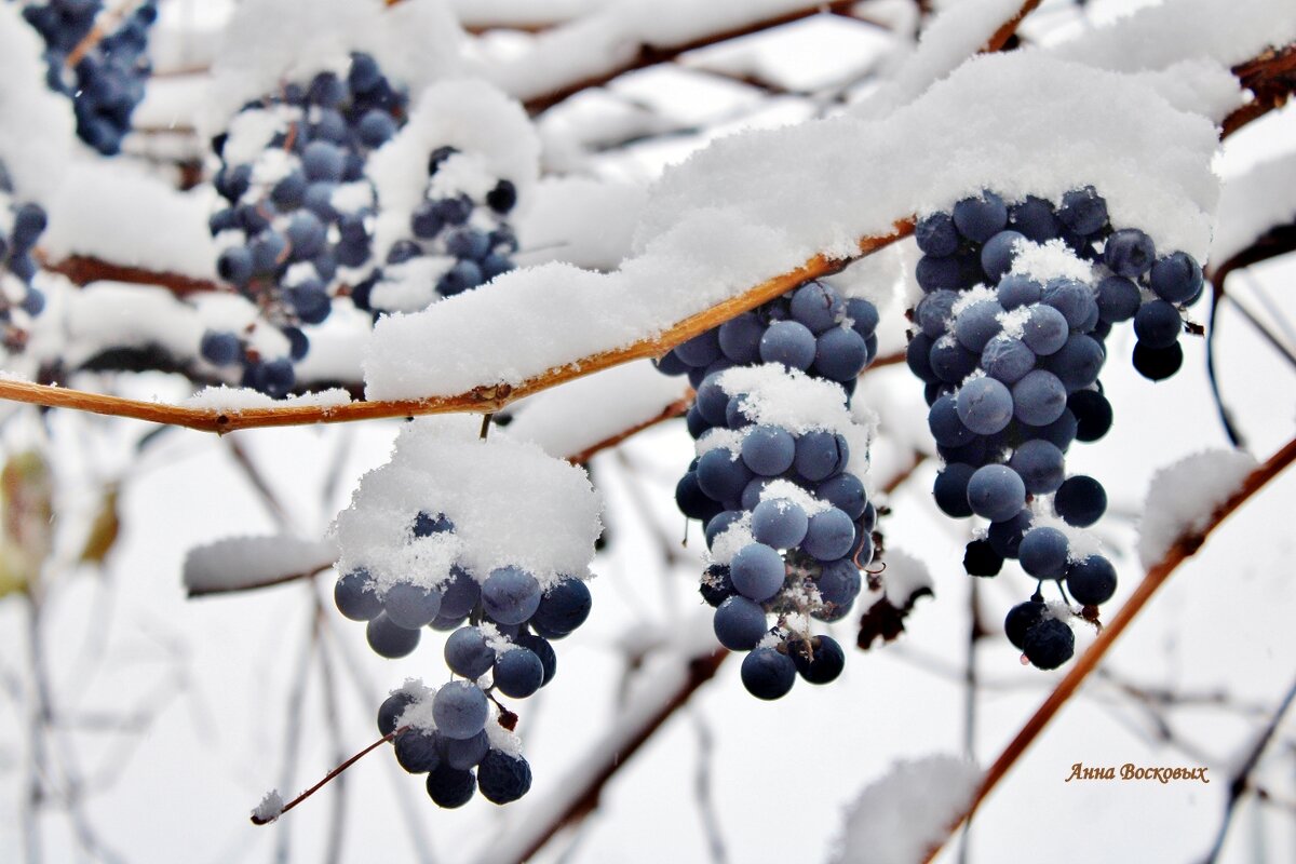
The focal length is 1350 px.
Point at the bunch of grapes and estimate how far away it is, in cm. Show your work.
Position in the image: (1036, 378)
Opposite edges: (1028, 658), (1043, 200)
Size in pixels = √((1043 - 1028)² + (658 - 200)²) = 458 px
Actual size ≈ 12.2 cm
Distance from the camera = focal length × actual size / size in pixels = 1350 × 12.2 / 458 = 36.0 cm
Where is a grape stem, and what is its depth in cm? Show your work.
Position in the image: (329, 777)
Opposite edges: (253, 824), (407, 726)
Size in pixels = √((407 - 253)² + (824 - 726)²) = 183 px
Actual size ≈ 4.5 cm
Distance from the camera = focal length × actual size / size in pixels = 1350 × 4.5 / 183 = 33.2 cm
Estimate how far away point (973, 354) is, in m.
0.360
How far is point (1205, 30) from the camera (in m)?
0.447
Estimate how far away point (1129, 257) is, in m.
0.360
